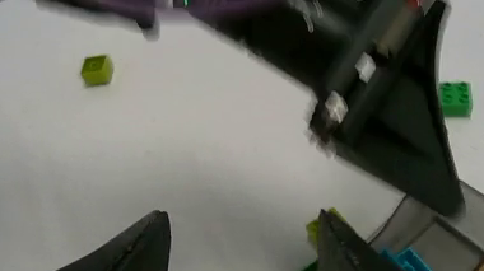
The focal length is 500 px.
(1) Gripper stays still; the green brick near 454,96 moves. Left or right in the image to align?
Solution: left
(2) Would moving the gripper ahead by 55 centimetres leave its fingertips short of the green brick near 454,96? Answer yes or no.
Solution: no
